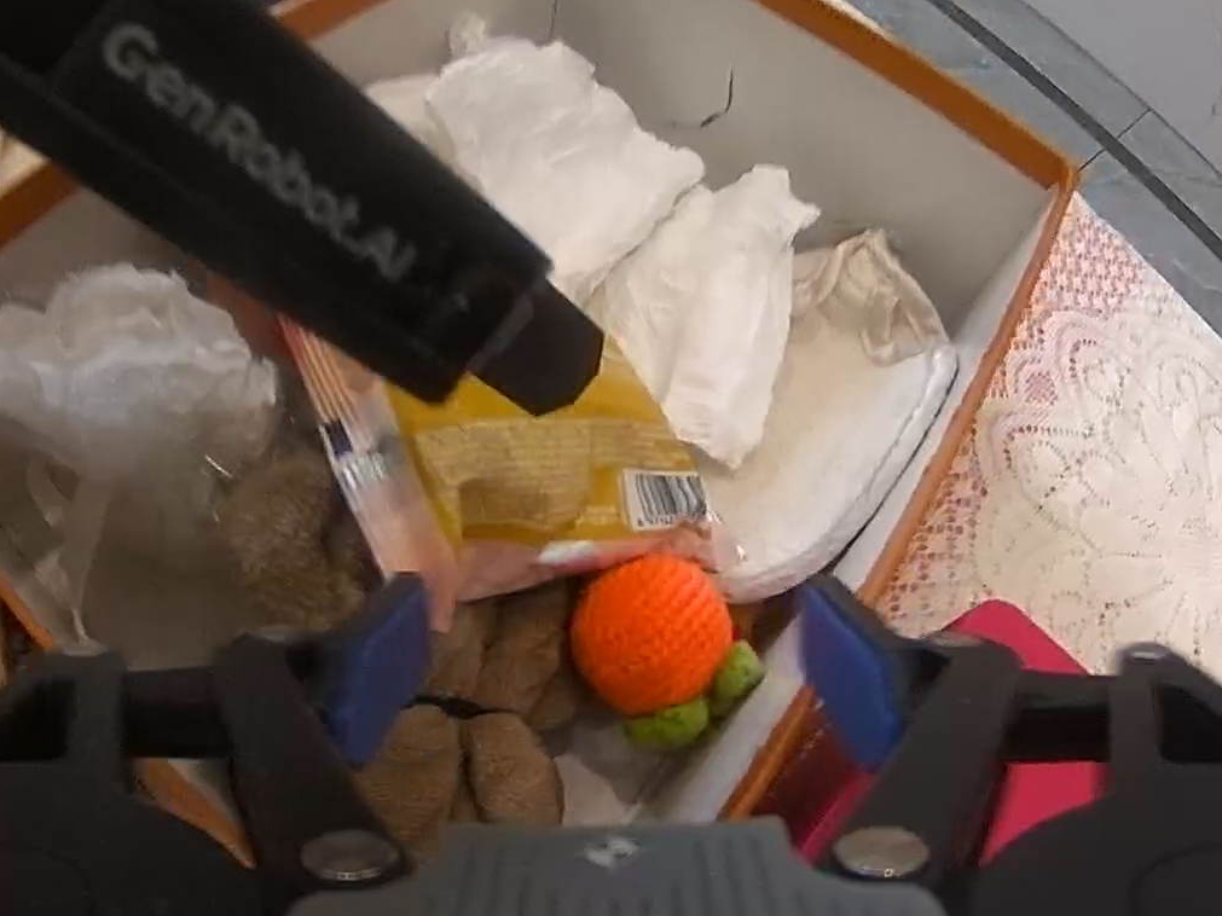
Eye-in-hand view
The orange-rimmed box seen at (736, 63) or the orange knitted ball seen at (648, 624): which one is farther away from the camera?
The orange-rimmed box
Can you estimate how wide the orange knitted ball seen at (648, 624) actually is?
4 cm
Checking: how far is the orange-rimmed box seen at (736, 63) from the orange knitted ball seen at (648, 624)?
20 cm
